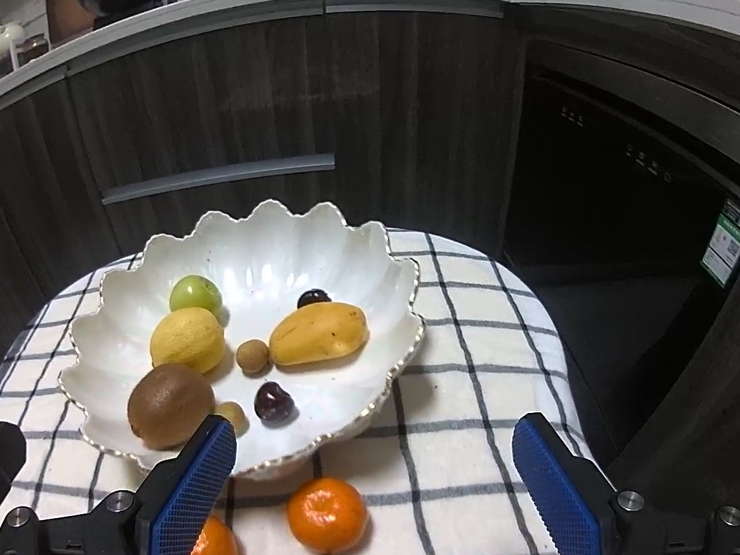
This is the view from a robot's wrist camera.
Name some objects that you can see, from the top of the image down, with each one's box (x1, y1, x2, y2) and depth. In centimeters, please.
white scalloped bowl: [59, 200, 424, 479], 38.7 cm
yellow mango: [269, 301, 369, 367], 29.0 cm
yellow lemon: [150, 307, 225, 374], 27.2 cm
small brown longan: [235, 339, 270, 375], 29.4 cm
brown kiwi: [127, 363, 215, 450], 22.9 cm
dark red cherry: [254, 381, 294, 423], 26.0 cm
small brown longan: [215, 401, 249, 437], 25.6 cm
orange tangerine: [287, 477, 368, 554], 19.5 cm

